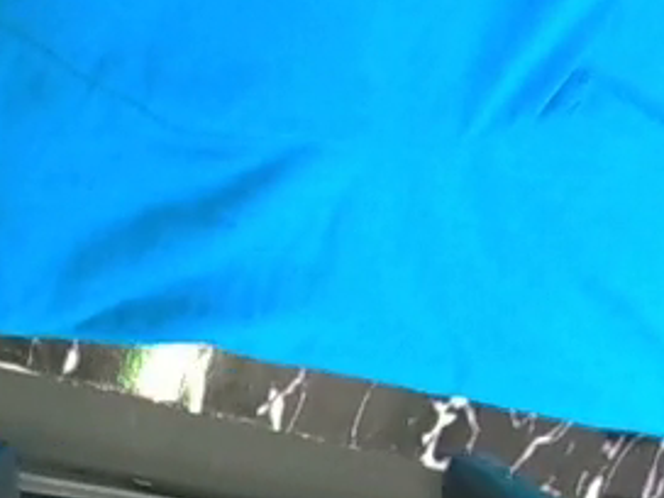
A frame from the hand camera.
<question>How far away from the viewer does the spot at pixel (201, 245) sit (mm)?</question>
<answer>271 millimetres.</answer>
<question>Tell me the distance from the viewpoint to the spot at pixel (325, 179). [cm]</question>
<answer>29.2 centimetres.</answer>
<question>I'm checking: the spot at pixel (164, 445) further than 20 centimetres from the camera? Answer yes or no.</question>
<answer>Yes.</answer>
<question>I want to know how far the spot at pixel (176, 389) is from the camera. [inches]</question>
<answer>11.6 inches.</answer>
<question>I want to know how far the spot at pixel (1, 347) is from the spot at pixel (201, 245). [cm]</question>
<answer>6.3 centimetres.</answer>
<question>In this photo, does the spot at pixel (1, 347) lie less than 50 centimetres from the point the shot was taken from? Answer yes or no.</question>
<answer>Yes.</answer>
